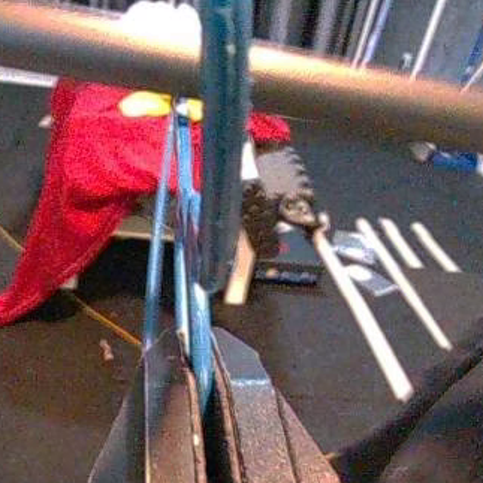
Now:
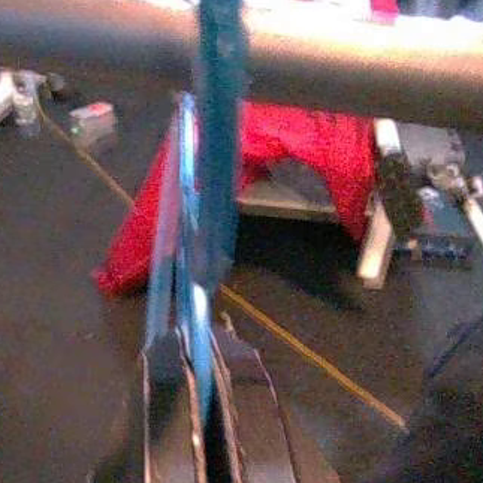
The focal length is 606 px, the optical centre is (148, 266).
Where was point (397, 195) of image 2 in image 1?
[258, 226]
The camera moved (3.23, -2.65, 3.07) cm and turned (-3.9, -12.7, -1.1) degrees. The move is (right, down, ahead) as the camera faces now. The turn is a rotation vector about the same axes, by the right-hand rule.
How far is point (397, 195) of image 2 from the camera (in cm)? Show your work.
Same point in image 1: (258, 226)
Lens distortion: small
Without the rotation = (258, 226) rotated by (3.9, 12.7, 1.1) degrees = (408, 184)
Shift in x = 408 - 397 = 11 px
Pixels from centre = 408 - 148 = 260 px
Depth = (focal length * move right - pixels from centre * move ahead) / shift = (606 * 3.23 - 260 * 3.07) / 11 = (1957.38 - 798.2) / 11 = 1159.18 / 11 = 105.4 cm
